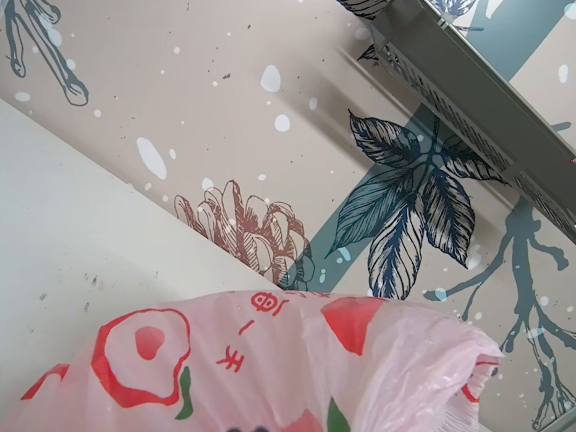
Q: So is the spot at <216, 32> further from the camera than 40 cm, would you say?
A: Yes.
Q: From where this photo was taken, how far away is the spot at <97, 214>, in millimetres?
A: Approx. 492 mm.
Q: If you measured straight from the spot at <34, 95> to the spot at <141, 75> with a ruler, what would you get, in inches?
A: Approx. 6 in.
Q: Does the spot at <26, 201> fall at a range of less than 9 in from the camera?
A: No.
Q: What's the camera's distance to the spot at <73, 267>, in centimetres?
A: Approx. 40 cm.
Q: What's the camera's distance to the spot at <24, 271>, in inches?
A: Approx. 14 in.
